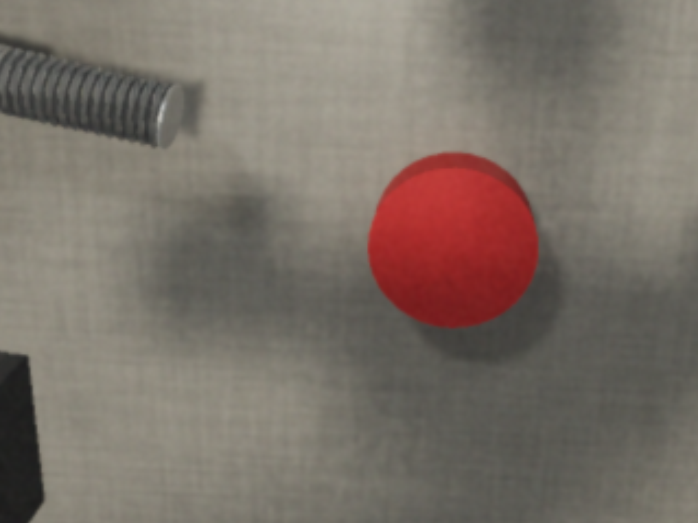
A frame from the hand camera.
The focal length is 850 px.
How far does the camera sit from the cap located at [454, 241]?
Approx. 208 mm

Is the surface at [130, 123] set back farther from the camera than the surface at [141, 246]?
No

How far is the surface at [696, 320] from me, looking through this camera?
Approx. 223 mm

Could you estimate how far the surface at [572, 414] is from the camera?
Approx. 239 mm

